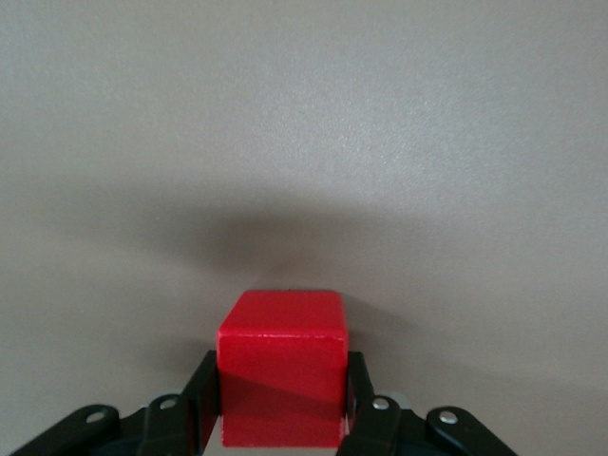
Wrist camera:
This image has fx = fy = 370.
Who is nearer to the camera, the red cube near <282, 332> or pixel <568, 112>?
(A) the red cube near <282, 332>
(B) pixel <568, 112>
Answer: A
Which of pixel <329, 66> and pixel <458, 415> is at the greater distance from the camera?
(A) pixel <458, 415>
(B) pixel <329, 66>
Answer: B
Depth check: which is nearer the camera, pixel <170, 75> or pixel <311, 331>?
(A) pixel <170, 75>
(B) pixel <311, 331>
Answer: B
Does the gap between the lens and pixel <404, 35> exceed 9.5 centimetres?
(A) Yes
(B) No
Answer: A
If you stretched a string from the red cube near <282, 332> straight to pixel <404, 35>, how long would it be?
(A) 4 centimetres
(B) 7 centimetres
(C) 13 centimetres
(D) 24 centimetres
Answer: C
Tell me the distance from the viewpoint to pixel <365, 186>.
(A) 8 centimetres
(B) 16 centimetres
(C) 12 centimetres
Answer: B
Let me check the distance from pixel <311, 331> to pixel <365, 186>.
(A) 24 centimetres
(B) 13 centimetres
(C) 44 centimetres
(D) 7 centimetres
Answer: D
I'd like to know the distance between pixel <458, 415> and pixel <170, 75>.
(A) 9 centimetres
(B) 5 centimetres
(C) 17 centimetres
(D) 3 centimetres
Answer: C
